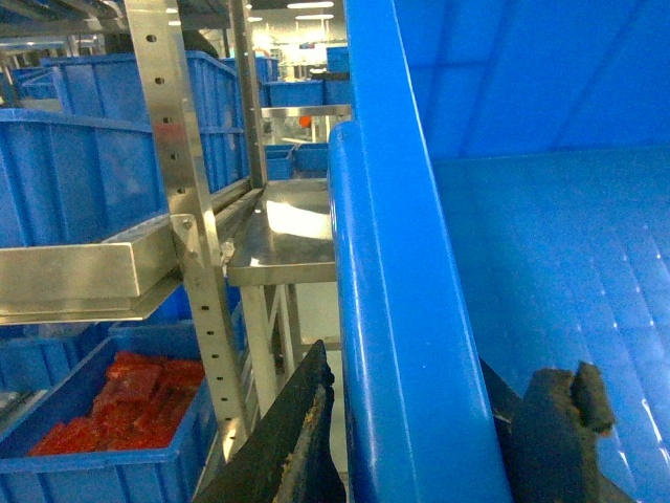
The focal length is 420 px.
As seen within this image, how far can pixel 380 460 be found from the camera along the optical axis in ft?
0.214

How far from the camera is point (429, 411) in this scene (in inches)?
2.63

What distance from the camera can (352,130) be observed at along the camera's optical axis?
0.314 ft

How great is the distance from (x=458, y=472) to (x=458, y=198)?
24.1cm

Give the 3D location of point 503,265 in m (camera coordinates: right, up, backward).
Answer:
(0.094, -0.003, -0.252)

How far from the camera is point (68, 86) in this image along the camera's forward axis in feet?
2.856

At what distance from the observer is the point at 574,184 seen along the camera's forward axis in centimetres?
28.4

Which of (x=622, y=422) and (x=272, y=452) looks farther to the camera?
(x=622, y=422)

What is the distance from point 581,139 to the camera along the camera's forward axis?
28.8 centimetres

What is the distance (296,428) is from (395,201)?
0.150ft

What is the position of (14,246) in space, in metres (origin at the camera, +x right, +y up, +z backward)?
(-0.400, 0.016, -0.507)

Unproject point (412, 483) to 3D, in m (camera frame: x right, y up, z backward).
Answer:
(0.010, -0.033, -0.062)

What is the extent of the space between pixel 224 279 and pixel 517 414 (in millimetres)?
670

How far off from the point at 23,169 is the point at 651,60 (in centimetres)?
59.9

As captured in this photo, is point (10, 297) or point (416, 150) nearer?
point (416, 150)

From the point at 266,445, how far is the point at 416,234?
45 millimetres

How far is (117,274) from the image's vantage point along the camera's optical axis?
52.3 cm

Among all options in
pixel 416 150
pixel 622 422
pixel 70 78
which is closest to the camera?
pixel 416 150

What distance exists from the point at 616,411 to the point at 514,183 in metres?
0.150

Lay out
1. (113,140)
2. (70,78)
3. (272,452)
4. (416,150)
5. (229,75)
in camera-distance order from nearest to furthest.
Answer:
(272,452), (416,150), (113,140), (70,78), (229,75)

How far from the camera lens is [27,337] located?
108.7 cm

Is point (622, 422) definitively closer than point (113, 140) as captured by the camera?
Yes

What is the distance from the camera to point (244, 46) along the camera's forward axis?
1.019m
